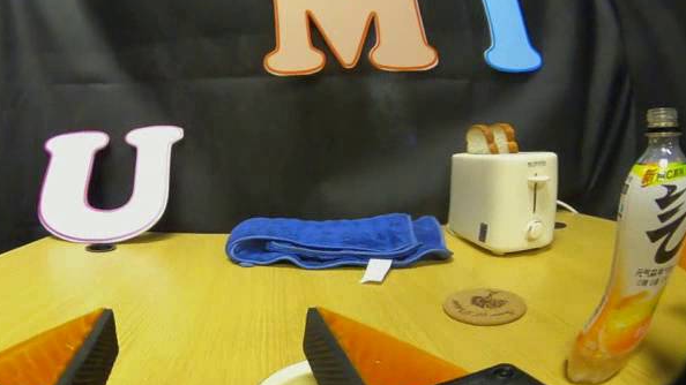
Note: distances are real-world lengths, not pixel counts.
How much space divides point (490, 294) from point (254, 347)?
28.2cm

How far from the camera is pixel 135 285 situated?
39.4 centimetres

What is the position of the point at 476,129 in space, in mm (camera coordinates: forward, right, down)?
(691, 271, -127)

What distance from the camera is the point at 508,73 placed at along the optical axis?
80.7 cm

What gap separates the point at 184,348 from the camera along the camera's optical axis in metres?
0.270

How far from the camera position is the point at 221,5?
0.669 metres

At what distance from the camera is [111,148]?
70.3 centimetres

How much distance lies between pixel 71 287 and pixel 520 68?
101.3cm

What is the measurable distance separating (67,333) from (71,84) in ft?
2.782

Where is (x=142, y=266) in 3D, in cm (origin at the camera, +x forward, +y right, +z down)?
(46.9, -27.9, 13.1)

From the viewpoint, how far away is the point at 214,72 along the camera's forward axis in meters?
0.717

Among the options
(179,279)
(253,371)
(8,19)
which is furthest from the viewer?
(8,19)

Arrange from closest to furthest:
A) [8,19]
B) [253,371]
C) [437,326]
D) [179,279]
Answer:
[253,371]
[437,326]
[179,279]
[8,19]

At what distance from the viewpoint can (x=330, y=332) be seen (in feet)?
0.426

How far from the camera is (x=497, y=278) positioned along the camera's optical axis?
0.479 m

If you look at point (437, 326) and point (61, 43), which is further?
point (61, 43)

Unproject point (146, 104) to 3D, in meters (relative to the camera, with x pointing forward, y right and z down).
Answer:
(0.719, -0.434, -0.225)

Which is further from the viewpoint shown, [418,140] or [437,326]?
[418,140]

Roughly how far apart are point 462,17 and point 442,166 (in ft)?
1.290

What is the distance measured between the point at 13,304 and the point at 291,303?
12.13 inches

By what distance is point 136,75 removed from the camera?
700 mm

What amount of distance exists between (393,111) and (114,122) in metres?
0.627

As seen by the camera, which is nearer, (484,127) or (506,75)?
(484,127)
